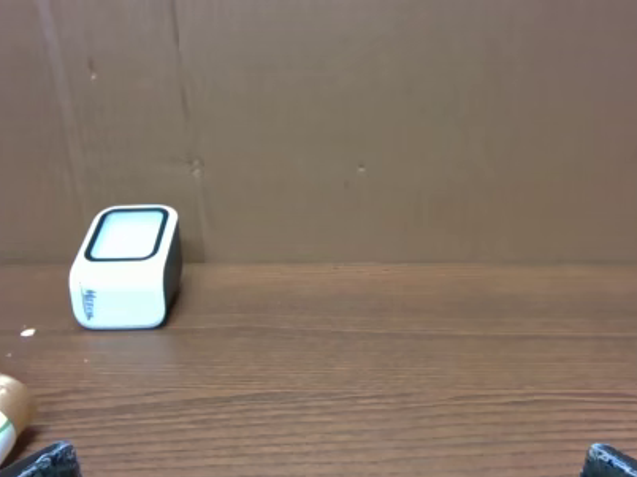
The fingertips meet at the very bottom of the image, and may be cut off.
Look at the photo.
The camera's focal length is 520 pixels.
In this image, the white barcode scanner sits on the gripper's left.
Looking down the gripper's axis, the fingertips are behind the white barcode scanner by 383 mm.
